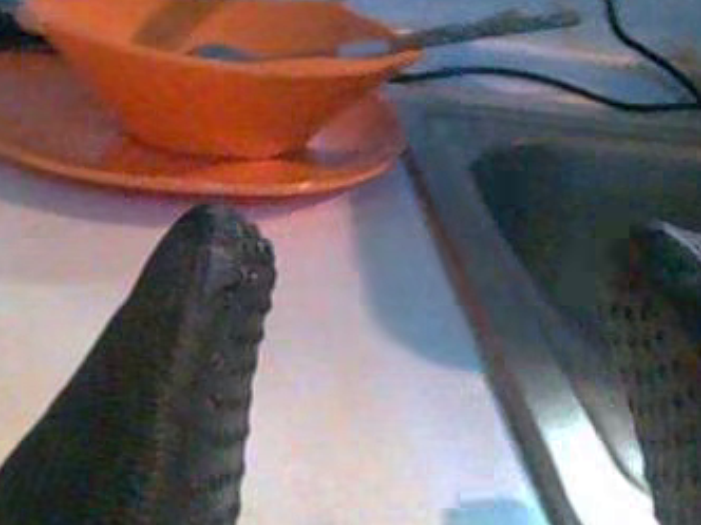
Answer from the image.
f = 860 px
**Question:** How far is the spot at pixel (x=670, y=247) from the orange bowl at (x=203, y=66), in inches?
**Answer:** About 10.7 in.

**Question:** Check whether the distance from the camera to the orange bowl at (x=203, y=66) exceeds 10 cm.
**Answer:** Yes.

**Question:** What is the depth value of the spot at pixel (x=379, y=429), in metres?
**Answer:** About 0.233 m.

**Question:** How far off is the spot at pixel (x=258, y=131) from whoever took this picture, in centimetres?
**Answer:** About 38.0 cm.

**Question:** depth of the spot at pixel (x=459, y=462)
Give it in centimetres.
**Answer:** About 22.4 cm.

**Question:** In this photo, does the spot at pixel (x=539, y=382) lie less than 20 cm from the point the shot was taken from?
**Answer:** No.

